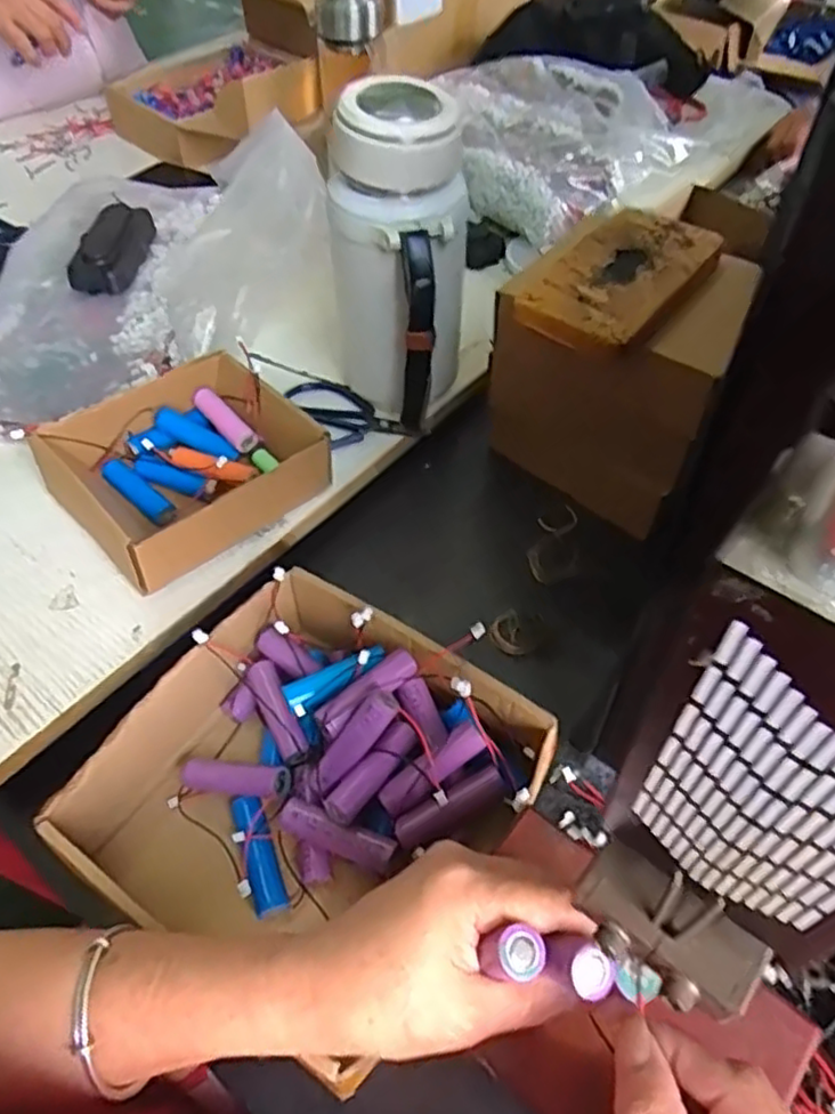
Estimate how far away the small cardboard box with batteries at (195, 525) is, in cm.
53.9
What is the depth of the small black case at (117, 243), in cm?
64.8
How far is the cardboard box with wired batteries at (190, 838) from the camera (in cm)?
41.8
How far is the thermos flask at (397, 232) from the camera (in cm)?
53.6
